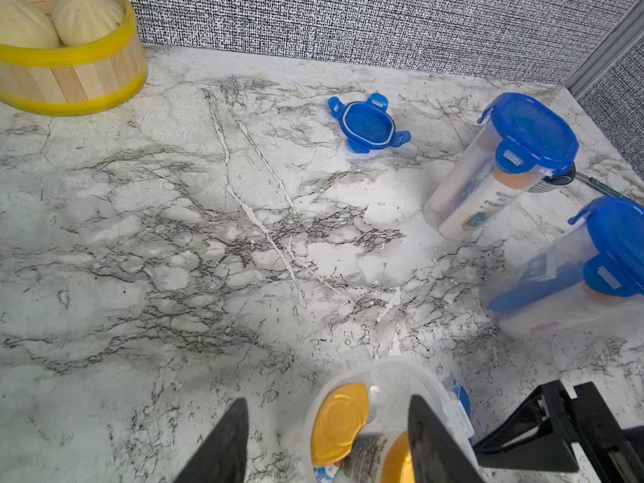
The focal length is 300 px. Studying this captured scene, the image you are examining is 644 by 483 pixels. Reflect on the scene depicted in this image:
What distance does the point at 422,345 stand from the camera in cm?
30.0

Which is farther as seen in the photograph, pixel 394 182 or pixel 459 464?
pixel 394 182

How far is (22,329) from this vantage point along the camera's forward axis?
22.5 centimetres

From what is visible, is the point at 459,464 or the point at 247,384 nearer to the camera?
the point at 459,464

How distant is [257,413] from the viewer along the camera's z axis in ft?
0.784

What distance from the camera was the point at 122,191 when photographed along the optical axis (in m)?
0.293

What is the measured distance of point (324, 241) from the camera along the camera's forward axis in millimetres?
326

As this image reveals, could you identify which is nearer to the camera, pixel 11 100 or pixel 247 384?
pixel 247 384

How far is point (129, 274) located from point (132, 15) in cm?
26.6

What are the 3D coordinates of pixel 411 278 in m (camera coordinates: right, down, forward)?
(0.099, 0.038, 0.333)

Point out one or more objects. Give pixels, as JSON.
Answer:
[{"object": "open cup", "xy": [395, 375]}]

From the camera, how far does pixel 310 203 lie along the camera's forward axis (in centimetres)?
34.4

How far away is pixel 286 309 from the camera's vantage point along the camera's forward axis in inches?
11.11

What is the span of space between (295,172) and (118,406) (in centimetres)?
26.3

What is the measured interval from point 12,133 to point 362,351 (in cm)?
39.0

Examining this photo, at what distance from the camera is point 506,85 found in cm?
59.0

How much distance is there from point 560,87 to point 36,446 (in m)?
0.950

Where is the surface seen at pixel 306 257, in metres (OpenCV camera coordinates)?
(-0.015, 0.016, 0.312)
